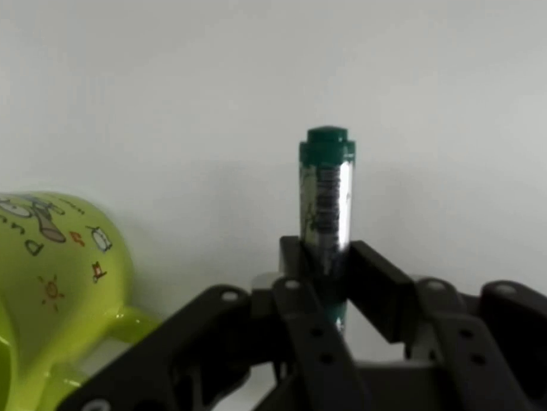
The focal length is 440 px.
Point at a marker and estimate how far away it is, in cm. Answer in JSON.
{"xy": [328, 150], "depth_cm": 14.3}
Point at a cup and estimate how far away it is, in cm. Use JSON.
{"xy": [0, 266], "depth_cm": 12.1}
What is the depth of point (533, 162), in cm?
19.6
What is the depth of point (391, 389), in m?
0.09
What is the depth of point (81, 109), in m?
0.21
